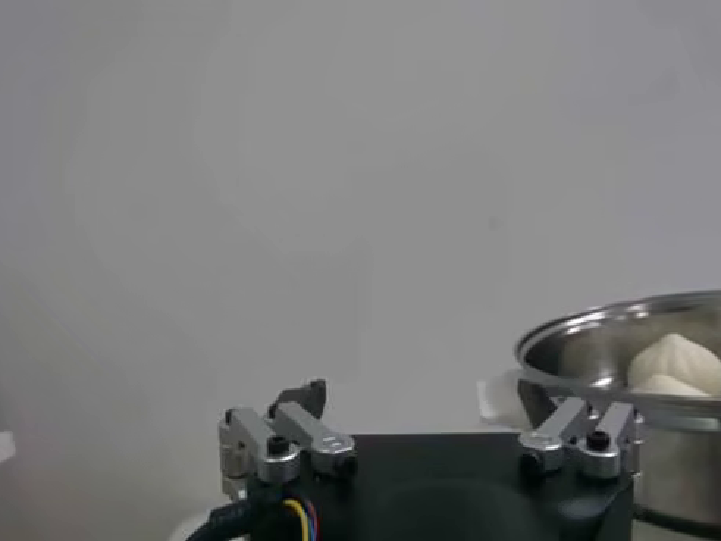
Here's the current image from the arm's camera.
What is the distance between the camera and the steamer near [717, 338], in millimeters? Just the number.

411

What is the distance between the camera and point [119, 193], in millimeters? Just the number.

652

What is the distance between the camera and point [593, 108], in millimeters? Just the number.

619

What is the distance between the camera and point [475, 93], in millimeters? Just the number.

623

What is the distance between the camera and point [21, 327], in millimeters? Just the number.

671

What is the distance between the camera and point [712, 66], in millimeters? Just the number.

606

